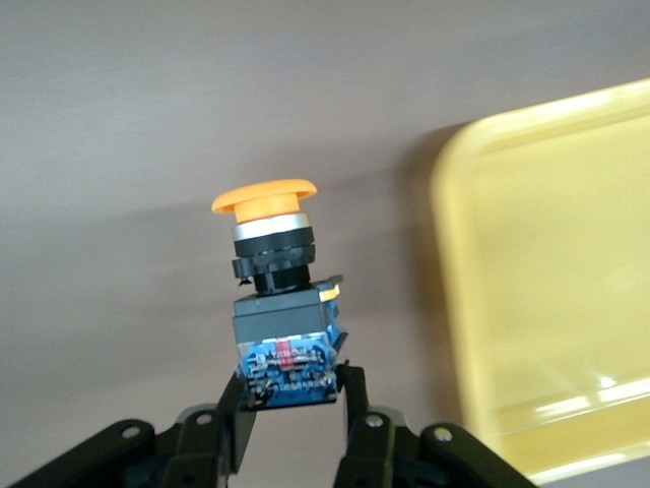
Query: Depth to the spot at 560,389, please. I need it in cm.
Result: The depth is 29.9 centimetres.
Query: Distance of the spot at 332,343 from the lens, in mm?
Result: It's about 135 millimetres away.
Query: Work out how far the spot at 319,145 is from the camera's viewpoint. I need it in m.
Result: Approximately 0.235 metres.
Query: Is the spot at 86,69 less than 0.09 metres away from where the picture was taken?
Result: No
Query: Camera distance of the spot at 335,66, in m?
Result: The camera is 0.225 metres from the spot at 335,66.
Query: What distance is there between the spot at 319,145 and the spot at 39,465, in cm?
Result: It's about 28.8 centimetres.
